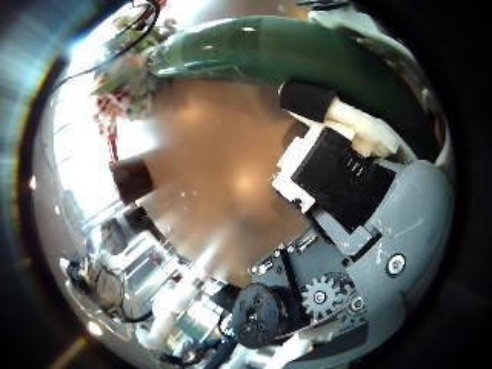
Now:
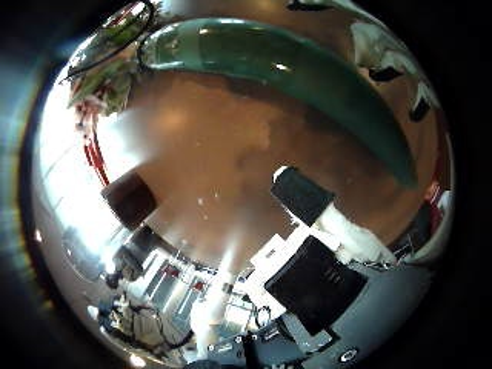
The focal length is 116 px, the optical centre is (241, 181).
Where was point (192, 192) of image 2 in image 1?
[182, 185]
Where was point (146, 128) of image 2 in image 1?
[159, 126]
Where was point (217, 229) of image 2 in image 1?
[195, 221]
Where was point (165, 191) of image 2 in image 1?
[163, 178]
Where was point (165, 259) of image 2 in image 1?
[151, 244]
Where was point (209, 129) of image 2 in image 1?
[198, 141]
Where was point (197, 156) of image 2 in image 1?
[188, 158]
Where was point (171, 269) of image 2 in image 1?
[154, 256]
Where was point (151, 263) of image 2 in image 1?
[137, 245]
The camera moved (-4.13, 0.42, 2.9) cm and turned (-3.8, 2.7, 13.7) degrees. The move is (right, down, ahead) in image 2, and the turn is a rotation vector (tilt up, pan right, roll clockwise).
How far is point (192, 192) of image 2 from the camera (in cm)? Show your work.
Same point in image 1: (182, 185)
Lens distortion: too large to triangulate
Estimated depth ≈ 15.7 cm
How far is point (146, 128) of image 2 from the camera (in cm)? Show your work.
Same point in image 1: (159, 126)
Lens distortion: too large to triangulate
Estimated depth ≈ 11.9 cm
